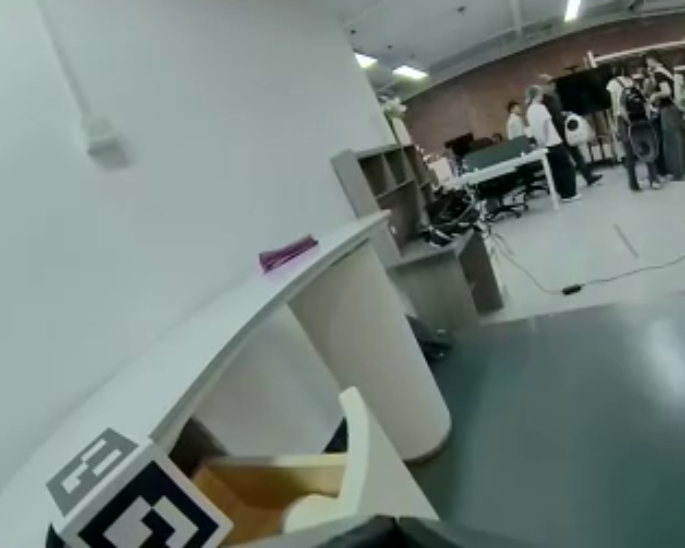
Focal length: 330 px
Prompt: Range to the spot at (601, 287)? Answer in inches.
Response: 71.7 inches

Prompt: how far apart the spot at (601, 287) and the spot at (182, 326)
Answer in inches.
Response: 92.6 inches

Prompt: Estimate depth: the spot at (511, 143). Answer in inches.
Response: 148.6 inches

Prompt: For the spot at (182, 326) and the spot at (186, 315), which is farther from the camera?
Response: the spot at (186, 315)

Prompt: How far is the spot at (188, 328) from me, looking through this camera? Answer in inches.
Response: 27.2 inches

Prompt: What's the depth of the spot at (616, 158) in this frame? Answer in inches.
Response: 187.0 inches

